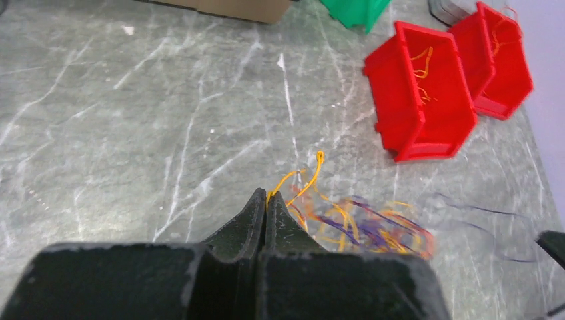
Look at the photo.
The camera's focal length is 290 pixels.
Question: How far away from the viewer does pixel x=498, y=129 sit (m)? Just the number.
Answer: 0.564

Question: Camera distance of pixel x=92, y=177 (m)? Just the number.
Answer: 0.256

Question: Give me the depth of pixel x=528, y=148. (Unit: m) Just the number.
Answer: 0.598

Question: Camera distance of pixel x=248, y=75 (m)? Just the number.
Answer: 0.350

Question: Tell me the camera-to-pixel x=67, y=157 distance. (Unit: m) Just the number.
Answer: 0.252

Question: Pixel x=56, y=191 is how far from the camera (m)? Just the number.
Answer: 0.243

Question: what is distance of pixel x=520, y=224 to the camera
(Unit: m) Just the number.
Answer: 0.522

